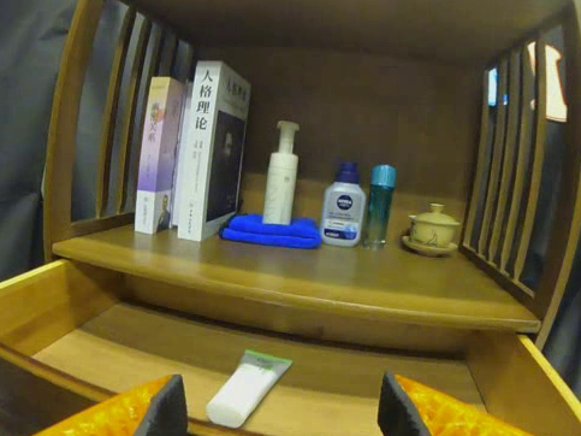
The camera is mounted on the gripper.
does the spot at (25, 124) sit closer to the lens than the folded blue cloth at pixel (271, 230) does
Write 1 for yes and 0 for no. 0
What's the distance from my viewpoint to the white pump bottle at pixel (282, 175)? 585 millimeters.
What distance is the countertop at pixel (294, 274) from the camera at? 411 millimeters.
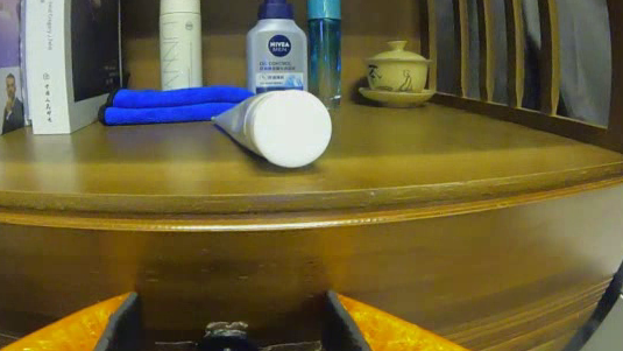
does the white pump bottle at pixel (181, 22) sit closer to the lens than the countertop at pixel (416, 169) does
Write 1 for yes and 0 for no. 0
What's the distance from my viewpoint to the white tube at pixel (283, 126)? 165 millimeters.
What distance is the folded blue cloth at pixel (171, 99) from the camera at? 298 millimeters.
